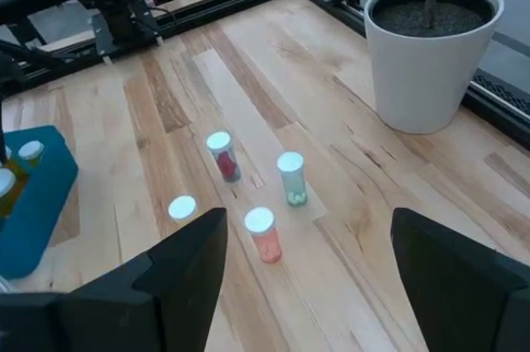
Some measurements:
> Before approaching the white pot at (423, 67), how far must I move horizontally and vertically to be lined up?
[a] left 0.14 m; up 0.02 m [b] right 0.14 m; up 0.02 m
b
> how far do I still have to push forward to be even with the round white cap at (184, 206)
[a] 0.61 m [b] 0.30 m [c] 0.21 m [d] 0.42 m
c
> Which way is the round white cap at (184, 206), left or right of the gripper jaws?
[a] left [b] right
a
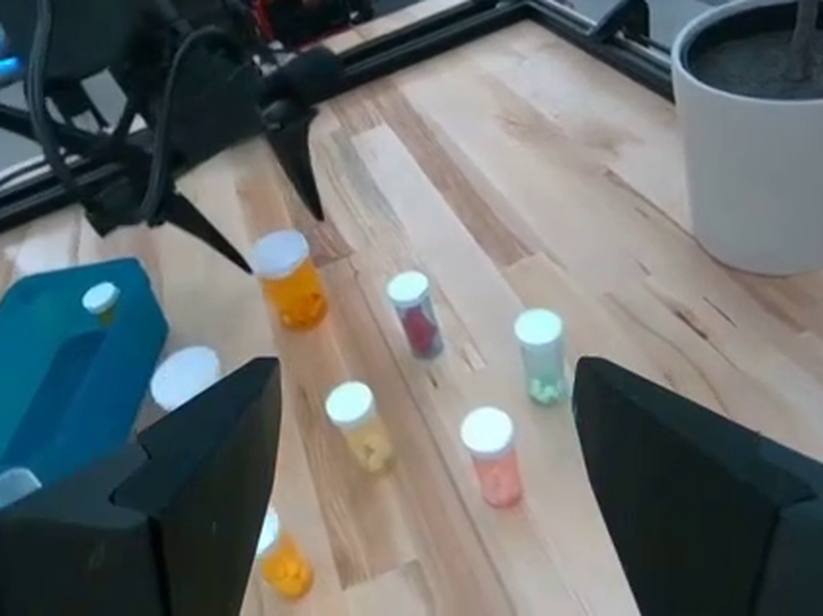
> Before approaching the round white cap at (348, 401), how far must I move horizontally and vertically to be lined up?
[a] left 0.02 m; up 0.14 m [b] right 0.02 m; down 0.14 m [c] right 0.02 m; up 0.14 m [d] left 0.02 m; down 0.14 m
d
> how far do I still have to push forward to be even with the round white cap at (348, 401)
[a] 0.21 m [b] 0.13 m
a
